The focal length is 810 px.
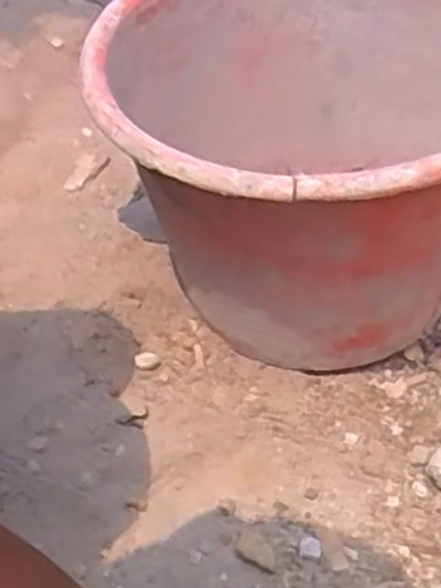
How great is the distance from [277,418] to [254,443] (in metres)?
0.024

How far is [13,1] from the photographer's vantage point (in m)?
0.932

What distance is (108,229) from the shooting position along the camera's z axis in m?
0.672

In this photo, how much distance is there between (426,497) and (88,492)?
0.693 ft

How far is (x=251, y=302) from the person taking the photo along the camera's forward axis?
502mm

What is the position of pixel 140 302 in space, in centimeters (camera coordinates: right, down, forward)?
(-6.1, 0.7, 61.7)

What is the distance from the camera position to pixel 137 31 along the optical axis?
1.780 ft

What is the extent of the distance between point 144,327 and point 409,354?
194mm

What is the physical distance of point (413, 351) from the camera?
0.569 metres

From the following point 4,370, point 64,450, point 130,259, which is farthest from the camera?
point 130,259

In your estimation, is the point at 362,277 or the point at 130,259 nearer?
the point at 362,277

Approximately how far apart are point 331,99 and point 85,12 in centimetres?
40.0

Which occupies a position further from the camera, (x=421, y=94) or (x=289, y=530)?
(x=421, y=94)

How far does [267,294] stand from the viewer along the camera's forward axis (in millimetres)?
488

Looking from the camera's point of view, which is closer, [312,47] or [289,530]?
[289,530]

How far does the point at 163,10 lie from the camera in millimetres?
537

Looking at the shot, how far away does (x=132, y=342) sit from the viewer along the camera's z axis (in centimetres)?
58.6

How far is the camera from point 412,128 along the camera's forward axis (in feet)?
2.007

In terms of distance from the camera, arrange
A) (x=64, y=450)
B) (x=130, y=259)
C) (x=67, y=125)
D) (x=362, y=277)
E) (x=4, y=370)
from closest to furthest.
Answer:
(x=362, y=277), (x=64, y=450), (x=4, y=370), (x=130, y=259), (x=67, y=125)

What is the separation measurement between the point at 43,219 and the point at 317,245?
32.5cm

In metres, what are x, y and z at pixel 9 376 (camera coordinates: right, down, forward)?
(-0.150, 0.059, 0.566)

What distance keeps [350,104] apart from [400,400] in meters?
0.236

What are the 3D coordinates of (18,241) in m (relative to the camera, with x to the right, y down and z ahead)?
(-0.167, -0.043, 0.666)
